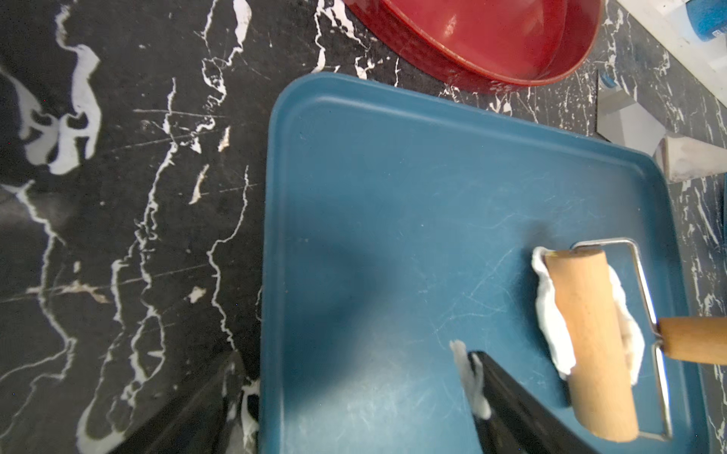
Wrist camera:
Prompt: Tell me how far it is between the point at (493, 41) and the wooden roller located at (586, 334). Report lengths in m. Number only.
Response: 0.208

Prompt: What's the range from the camera to the wooden roller located at (586, 334) in m? Number only.
Response: 0.160

Prompt: What's the z-distance of the point at (633, 212) from the camera in m? Number only.
Response: 0.243

Prompt: What's the z-distance of the point at (284, 238) from the camera in m? Number only.
Response: 0.123

